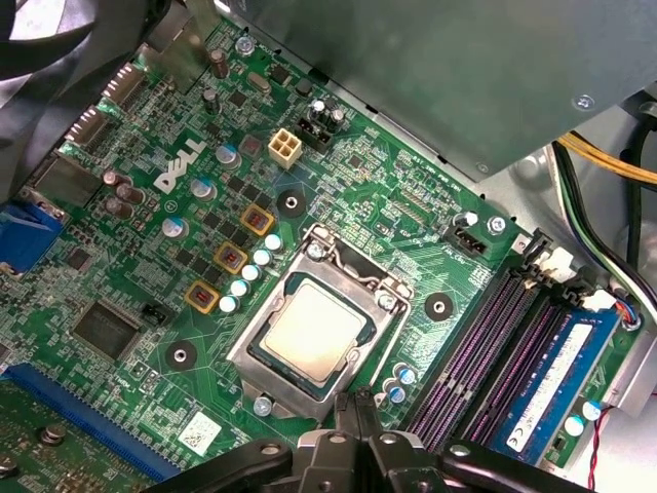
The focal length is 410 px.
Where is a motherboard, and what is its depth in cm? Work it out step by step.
Location: (244, 256)
Opposite edges: (129, 435), (350, 106)
Size in the image = sqrt((350 - 129)**2 + (435 - 106)**2) = 396 px
Actual size ~ 16.0 cm
Depth = focal length * actual size / size in the image = 410 * 16.0 / 396 = 16.6 cm
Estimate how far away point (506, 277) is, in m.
0.17
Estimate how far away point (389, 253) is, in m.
0.17
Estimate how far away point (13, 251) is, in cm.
14.4
